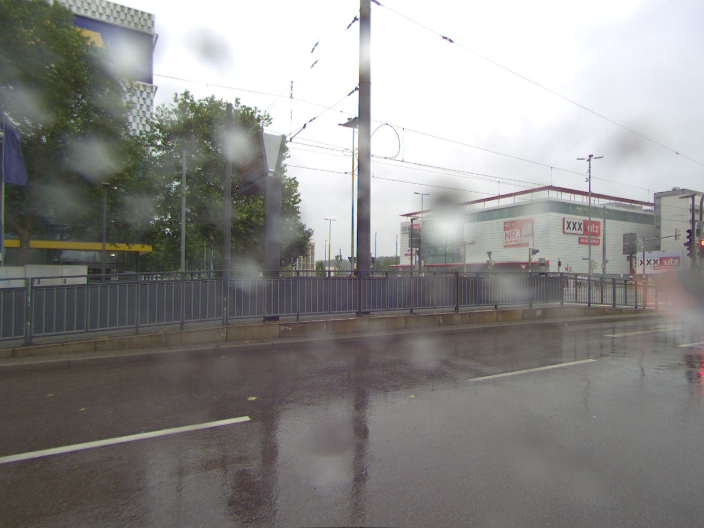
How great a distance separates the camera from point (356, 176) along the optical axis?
979cm

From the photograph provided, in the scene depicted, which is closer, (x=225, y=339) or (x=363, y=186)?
(x=225, y=339)

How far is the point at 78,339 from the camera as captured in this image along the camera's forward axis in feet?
21.3

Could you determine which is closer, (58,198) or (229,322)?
(229,322)

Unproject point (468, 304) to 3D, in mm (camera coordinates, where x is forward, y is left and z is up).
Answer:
(11429, -3071, -1017)

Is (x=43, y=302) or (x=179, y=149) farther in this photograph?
(x=179, y=149)

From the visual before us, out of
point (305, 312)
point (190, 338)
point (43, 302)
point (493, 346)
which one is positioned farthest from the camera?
point (493, 346)

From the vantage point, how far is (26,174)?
113 feet

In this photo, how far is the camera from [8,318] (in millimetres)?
6153

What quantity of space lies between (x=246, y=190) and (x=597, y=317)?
1064 centimetres

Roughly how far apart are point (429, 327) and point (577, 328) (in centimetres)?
638

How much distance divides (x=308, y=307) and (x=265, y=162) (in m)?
2.89

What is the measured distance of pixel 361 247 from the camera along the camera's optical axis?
381 inches

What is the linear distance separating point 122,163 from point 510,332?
1140 inches

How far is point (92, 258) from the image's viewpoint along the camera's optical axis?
5001cm

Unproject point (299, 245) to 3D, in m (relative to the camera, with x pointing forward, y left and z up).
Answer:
(57.79, 6.95, 2.33)

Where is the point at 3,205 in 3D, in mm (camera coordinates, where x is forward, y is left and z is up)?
(30049, 24096, 3882)

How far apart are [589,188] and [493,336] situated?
45.2m

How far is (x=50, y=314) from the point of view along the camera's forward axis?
21.1 ft

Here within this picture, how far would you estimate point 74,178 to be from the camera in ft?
99.4

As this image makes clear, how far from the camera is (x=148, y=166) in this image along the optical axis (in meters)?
37.1

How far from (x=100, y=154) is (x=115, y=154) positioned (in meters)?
2.57

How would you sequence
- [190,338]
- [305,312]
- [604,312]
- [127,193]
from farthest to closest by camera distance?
1. [127,193]
2. [604,312]
3. [305,312]
4. [190,338]
